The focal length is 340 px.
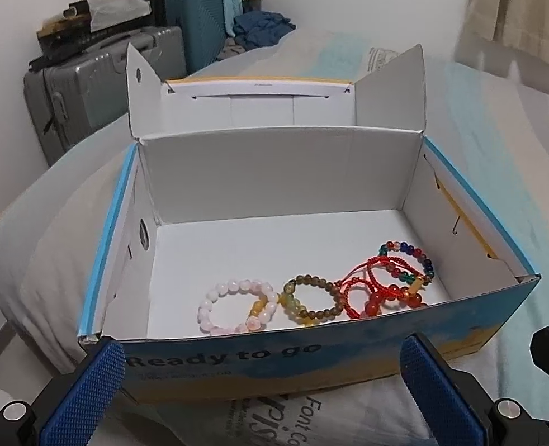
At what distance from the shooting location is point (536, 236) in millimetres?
419

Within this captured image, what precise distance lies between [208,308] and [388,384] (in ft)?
0.612

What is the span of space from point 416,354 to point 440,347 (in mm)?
196

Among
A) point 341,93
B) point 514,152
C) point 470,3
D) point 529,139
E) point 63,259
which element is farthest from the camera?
point 470,3

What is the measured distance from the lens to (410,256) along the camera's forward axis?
38.7 cm

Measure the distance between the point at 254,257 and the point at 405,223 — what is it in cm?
20.7

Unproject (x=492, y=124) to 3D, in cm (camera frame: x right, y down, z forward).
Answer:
(58.7, -27.3, 76.4)

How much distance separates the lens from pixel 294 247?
1.283 feet

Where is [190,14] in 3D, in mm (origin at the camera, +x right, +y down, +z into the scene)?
(-254, -663, 920)

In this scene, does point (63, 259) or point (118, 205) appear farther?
point (63, 259)

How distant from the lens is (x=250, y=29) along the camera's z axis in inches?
44.42

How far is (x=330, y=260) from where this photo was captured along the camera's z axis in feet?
1.240

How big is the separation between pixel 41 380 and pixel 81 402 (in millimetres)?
991

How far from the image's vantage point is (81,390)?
0.072 metres

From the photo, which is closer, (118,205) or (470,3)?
(118,205)

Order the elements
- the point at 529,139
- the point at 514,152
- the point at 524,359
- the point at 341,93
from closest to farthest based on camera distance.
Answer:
the point at 524,359 → the point at 341,93 → the point at 514,152 → the point at 529,139

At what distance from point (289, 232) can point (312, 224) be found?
3.4 centimetres

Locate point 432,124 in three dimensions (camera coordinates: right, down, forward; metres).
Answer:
(0.364, -0.229, 0.709)

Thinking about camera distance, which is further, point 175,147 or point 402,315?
point 175,147

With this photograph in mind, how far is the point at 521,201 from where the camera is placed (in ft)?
1.643

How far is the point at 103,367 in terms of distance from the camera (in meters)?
0.085

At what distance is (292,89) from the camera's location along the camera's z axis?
0.572 meters

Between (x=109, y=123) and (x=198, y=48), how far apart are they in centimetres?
43.1
